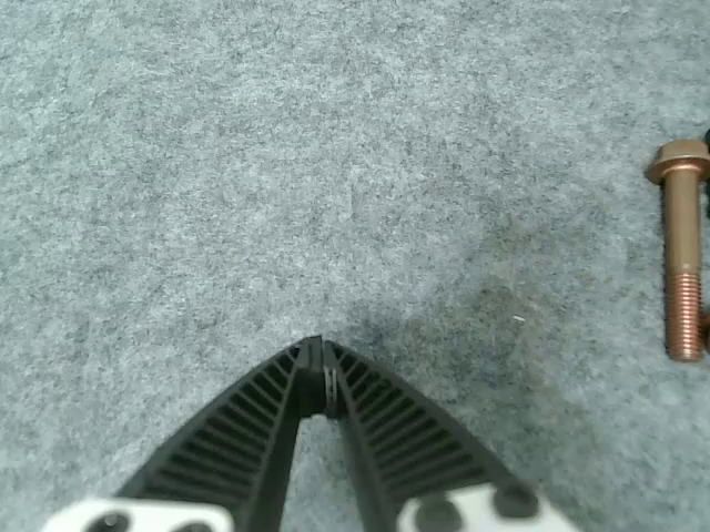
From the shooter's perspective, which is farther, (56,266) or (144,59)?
(144,59)

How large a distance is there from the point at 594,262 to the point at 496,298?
0.04 metres

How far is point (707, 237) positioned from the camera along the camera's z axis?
0.17 metres

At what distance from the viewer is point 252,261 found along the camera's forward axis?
0.18 meters

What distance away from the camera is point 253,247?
18.2cm

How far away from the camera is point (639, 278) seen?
17.1cm

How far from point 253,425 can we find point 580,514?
10.7 centimetres

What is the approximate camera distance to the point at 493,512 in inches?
2.79

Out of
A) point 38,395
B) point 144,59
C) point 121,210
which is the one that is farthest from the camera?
point 144,59

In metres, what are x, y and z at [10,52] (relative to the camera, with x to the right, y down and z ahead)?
(-0.154, -0.096, 0.224)

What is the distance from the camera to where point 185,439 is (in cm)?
8.9

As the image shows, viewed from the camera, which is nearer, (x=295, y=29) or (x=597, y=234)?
(x=597, y=234)

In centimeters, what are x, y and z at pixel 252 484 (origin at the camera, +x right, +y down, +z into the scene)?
(-1.6, 3.5, 8.1)

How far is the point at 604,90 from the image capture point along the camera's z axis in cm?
20.0

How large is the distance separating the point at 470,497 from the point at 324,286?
0.358ft

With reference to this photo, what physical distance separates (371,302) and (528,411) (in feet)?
0.20

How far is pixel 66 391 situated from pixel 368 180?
0.418 ft

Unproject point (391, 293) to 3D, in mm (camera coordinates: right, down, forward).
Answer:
(13, 9, 173)

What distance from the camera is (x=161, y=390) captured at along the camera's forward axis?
0.16m

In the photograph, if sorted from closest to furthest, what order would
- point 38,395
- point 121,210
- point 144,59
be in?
point 38,395 < point 121,210 < point 144,59

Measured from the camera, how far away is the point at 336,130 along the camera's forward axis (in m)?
0.20

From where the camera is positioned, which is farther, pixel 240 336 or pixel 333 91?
pixel 333 91

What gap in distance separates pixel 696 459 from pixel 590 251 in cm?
7.1
